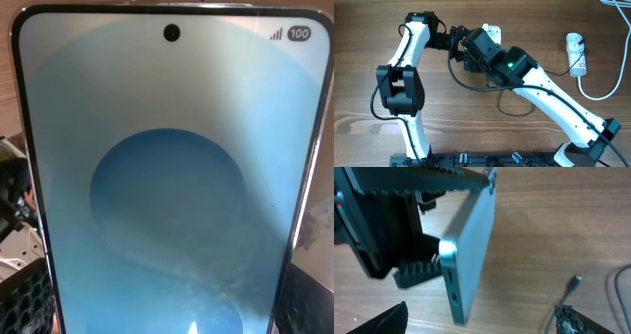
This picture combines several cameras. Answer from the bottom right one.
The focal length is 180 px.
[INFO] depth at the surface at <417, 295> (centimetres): 39
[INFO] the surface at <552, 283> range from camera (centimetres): 34
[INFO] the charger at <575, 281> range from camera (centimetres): 33
